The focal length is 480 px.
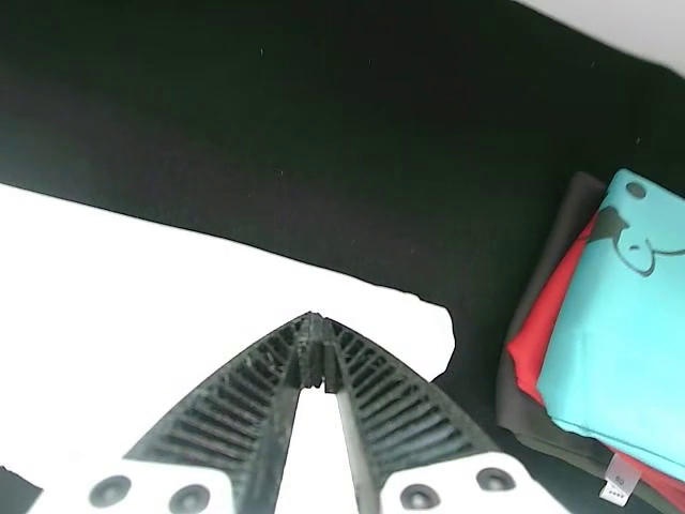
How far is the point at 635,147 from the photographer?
0.303 metres

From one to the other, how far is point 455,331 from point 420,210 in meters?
0.074

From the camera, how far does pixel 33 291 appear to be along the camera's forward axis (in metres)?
0.268

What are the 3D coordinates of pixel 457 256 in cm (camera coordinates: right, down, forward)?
(7.2, 0.4, 28.7)

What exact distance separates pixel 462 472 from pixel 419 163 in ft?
0.778

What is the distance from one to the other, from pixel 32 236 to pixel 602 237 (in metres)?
0.310

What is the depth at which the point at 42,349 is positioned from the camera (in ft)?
0.863

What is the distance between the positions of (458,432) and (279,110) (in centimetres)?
24.5

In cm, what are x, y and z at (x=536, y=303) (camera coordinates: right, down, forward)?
(11.1, 2.9, 26.9)

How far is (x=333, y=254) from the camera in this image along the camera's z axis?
0.283 m

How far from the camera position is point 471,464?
7.9 centimetres

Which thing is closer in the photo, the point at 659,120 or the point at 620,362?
the point at 620,362

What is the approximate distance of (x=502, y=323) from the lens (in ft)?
0.921

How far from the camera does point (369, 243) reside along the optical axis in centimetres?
28.5

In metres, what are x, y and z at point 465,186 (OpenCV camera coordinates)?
(0.078, -0.038, 0.294)

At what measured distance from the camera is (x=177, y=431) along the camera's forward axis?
0.291 ft

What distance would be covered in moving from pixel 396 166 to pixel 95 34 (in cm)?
20.2

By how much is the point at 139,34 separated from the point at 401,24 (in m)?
0.164

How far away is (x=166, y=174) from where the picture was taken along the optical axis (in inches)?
11.29

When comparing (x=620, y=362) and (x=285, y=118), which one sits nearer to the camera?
(x=620, y=362)
